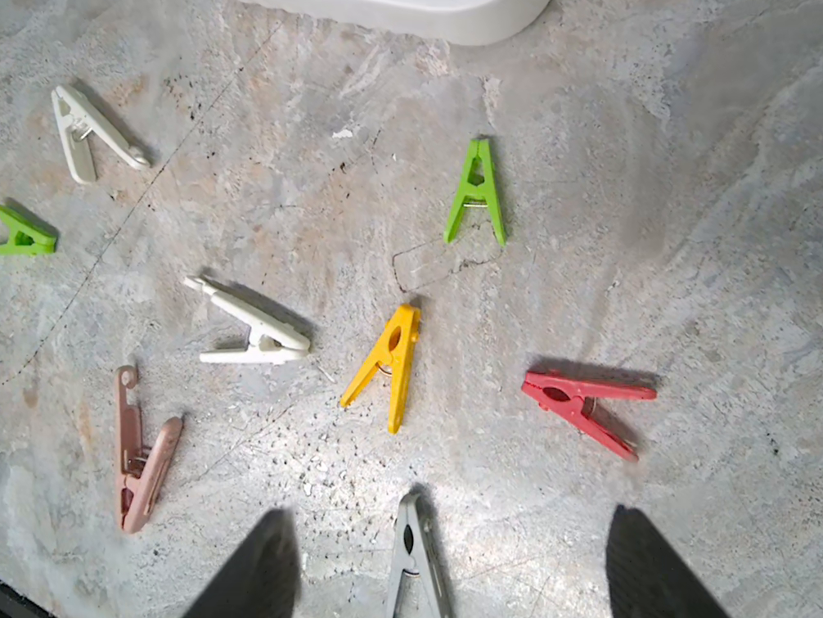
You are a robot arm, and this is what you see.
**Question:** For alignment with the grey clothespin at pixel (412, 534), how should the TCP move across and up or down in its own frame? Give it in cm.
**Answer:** The alignment correction needed for the grey clothespin at pixel (412, 534) in the gripper's frame is 1.4 cm to the left and 14.9 cm down.

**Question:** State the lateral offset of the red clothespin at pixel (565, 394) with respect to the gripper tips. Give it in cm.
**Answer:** 5.5 cm to the right to line up with the red clothespin at pixel (565, 394).

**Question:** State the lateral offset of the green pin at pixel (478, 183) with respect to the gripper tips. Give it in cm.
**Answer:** 1.7 cm to the right to line up with the green pin at pixel (478, 183).

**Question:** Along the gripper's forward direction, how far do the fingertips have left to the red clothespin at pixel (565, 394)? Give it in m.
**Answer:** I'd say 0.129 m.

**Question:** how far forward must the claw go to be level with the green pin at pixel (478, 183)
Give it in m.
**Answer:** Approx. 0.189 m.

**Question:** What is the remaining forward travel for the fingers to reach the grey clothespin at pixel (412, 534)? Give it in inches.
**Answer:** 4.3 in in the pointing direction.

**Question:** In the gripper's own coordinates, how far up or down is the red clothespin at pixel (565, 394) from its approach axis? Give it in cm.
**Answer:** In the tool frame, the vertical correction needed to align with the red clothespin at pixel (565, 394) is 8.6 cm down.

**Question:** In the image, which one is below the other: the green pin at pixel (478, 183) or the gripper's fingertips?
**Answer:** In the image, the gripper's fingertips are below the green pin at pixel (478, 183).

